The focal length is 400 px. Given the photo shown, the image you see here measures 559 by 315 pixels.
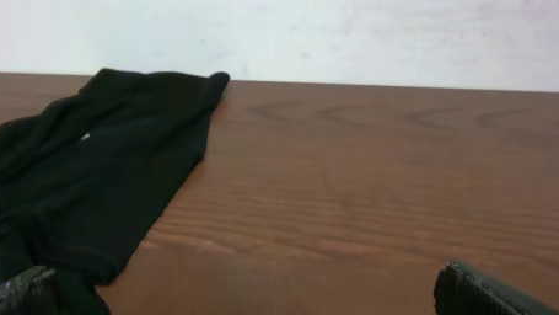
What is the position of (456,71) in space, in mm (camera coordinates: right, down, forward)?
(260, -127, 606)

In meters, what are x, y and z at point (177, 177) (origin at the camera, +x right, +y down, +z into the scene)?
(-0.102, 0.020, 0.394)

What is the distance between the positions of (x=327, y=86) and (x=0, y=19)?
0.51 metres

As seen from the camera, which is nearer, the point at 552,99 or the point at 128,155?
the point at 128,155

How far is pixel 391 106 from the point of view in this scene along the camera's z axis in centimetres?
55.8

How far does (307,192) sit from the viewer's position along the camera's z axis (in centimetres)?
38.9

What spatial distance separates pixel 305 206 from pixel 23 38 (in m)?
0.52

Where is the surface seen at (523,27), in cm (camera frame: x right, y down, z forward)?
(33.7, -18.0, 56.9)

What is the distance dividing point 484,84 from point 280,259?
468mm

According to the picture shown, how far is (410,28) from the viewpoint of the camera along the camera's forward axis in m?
0.57

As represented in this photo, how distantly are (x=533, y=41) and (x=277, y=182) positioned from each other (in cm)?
44.5

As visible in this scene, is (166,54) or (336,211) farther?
(166,54)

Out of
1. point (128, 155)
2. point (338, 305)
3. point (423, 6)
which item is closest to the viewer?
point (338, 305)

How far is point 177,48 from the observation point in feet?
1.93

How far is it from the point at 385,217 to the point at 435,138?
6.70 inches

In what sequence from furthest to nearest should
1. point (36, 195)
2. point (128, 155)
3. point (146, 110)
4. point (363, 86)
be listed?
point (363, 86) → point (146, 110) → point (128, 155) → point (36, 195)

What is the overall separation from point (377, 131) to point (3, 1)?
22.30 inches

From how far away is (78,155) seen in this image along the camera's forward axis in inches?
15.65

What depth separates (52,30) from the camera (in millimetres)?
572

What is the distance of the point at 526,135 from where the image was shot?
0.51m

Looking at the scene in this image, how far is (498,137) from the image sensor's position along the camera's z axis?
19.63 inches

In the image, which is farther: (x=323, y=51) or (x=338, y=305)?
(x=323, y=51)

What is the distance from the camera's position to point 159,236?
328 mm
